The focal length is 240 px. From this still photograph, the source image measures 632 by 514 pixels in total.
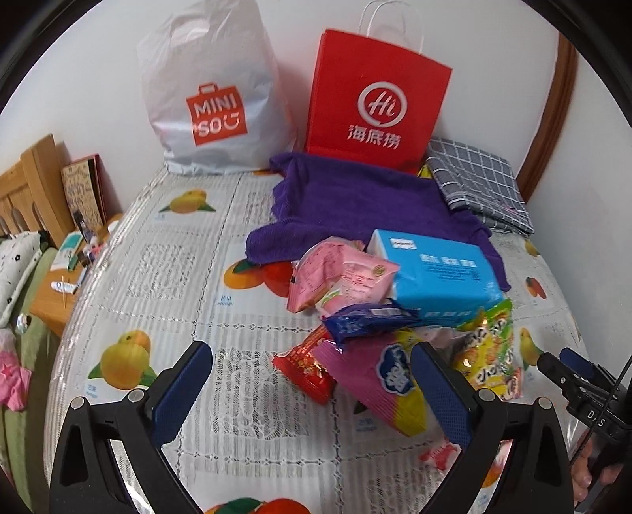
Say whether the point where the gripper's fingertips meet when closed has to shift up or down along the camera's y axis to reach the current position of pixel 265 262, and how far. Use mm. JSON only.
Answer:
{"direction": "up", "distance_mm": 47}

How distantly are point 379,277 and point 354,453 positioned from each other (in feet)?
0.479

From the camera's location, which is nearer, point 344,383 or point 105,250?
point 344,383

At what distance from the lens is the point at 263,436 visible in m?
0.154

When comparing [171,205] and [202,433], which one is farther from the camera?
[171,205]

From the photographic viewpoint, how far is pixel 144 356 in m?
0.175

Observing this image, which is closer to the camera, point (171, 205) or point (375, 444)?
point (375, 444)

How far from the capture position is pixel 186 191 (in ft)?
1.106

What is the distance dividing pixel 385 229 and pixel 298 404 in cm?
26.1

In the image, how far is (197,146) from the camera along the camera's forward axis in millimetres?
326

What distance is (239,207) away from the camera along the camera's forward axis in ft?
1.071

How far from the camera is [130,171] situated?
0.477 meters

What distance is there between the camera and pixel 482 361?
0.171 metres

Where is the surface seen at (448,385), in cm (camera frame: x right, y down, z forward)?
(5.1, 4.1, 7.2)

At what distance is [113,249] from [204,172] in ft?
0.695

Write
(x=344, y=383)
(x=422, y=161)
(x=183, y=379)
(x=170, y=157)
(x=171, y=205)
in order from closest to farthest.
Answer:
(x=183, y=379)
(x=344, y=383)
(x=171, y=205)
(x=170, y=157)
(x=422, y=161)

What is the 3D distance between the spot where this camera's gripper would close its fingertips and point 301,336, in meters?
0.091

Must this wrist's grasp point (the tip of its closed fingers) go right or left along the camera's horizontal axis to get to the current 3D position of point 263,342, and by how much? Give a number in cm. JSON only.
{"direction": "left", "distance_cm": 4.3}

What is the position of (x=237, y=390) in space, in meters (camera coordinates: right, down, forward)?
(-0.061, 0.095, 0.176)

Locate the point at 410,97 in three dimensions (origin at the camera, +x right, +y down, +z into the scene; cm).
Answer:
(16.9, -30.0, 30.4)

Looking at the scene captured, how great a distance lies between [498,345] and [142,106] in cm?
77.0

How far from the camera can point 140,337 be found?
0.185 m

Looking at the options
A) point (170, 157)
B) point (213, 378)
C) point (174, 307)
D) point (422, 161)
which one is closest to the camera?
point (213, 378)

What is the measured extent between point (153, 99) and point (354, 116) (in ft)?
1.119

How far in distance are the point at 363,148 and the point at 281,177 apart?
15.9cm

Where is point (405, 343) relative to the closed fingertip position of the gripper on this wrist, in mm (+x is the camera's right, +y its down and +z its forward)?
(68, 15, 30)

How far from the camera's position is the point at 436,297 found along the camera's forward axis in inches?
7.92
